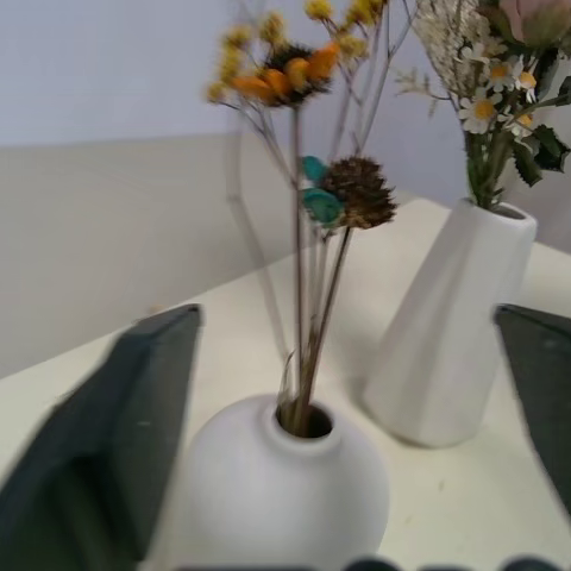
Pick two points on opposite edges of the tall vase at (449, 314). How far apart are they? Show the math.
True size: about 14.0 cm
Edges: (411, 442), (482, 210)
Size in pixels = sqrt((482 - 411)^2 + (442 - 210)^2) = 243 px
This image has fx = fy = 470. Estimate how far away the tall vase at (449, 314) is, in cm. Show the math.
Depth = focal length * true size / size in pixels = 470 * 14.0 / 243 = 27.1 cm
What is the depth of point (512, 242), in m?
0.240
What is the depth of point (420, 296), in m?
0.258
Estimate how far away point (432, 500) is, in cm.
25.3
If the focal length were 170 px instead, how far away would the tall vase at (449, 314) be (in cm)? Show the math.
Depth = focal length * true size / size in pixels = 170 * 14.0 / 243 = 9.8 cm
